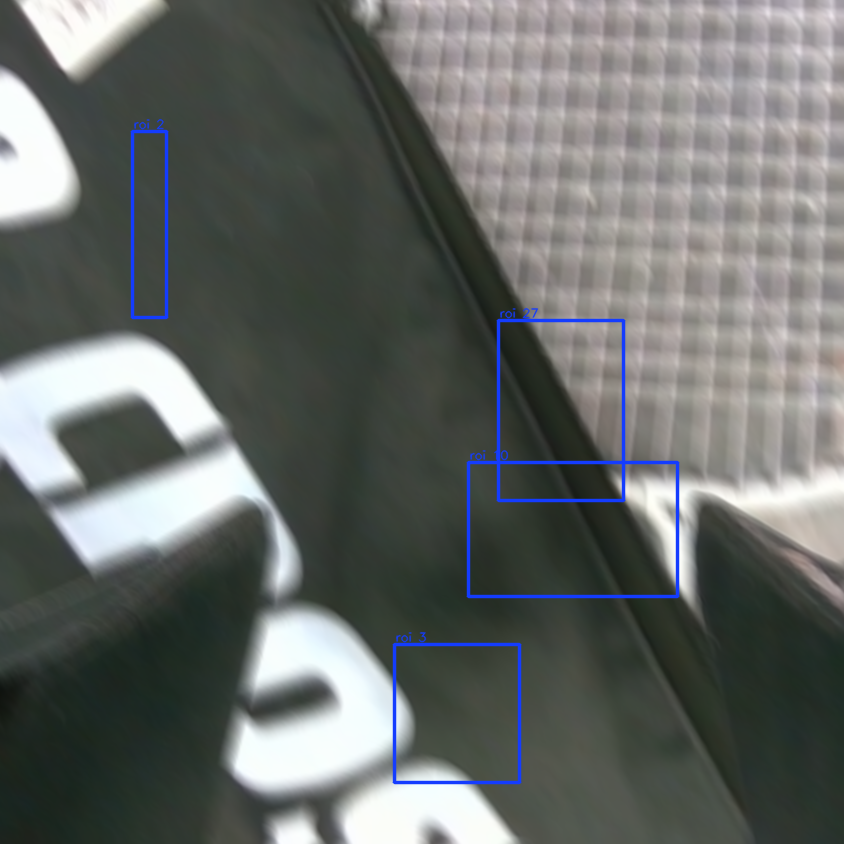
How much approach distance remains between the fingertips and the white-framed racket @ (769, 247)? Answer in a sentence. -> The white-framed racket @ (769, 247) is 94 mm ahead.
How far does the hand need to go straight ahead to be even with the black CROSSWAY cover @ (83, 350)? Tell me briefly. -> Approximately 58 mm.
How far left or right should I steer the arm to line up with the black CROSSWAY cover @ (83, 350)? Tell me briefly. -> Roughly 101 mm left for the black CROSSWAY cover @ (83, 350).
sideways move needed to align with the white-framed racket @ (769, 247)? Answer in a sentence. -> I'd say 82 mm right.
